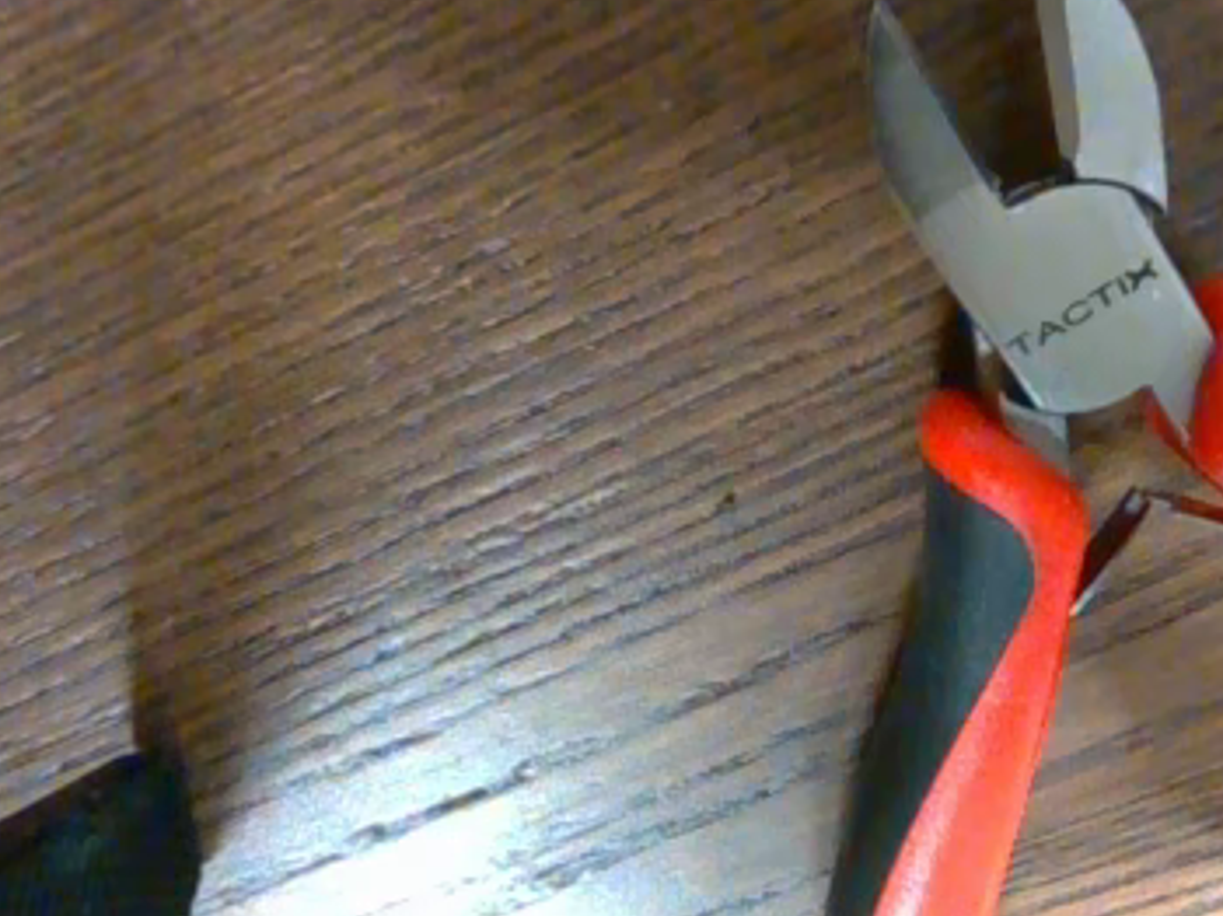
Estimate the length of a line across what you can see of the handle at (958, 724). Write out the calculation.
Actual span ≈ 1.2 cm
Edge pixels: (883, 710), (1044, 741)
Span in pixels = √((1044 - 883)² + (741 - 710)²) = 164 px
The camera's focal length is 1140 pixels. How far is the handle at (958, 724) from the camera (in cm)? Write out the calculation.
Depth = focal length · actual span / span in pixels = 1140 · 1.2 / 164 = 8.3 cm
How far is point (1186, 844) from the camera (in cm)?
9.8
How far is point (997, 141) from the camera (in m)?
0.078
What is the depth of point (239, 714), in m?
0.095
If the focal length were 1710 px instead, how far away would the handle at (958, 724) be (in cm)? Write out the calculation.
Depth = focal length · actual span / span in pixels = 1710 · 1.2 / 164 = 12.5 cm
